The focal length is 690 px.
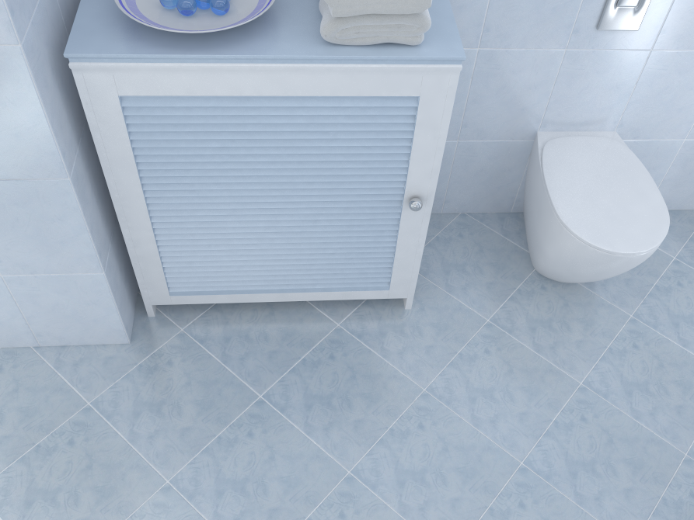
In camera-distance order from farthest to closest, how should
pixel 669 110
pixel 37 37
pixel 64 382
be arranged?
pixel 669 110 → pixel 64 382 → pixel 37 37

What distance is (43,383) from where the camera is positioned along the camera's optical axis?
1.94 m

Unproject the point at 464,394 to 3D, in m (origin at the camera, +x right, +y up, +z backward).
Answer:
(0.34, -0.39, -1.98)

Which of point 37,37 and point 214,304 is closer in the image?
point 37,37

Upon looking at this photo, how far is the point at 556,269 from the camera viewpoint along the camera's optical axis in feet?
6.81

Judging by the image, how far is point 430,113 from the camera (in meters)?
1.57

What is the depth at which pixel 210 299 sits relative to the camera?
6.74 ft

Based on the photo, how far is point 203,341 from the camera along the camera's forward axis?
2.05 m

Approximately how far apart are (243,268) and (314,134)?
52 cm

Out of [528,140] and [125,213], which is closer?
[125,213]

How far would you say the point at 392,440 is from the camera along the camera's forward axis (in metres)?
1.88

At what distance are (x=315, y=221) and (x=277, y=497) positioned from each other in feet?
2.38

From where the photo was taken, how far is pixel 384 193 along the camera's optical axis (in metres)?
1.76

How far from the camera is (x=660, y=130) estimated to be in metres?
2.20

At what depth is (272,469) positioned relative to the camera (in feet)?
5.95

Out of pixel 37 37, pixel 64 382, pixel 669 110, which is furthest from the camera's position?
pixel 669 110

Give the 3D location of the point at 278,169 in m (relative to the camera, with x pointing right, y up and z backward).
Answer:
(-0.17, 0.22, -1.68)

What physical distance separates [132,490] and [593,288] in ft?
5.02

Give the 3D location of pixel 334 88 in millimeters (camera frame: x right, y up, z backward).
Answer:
(-27, 373, -1500)

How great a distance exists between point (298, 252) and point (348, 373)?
0.39 metres

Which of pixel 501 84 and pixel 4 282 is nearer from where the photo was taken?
pixel 4 282

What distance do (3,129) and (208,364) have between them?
2.86 feet

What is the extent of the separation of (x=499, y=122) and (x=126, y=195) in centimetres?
113
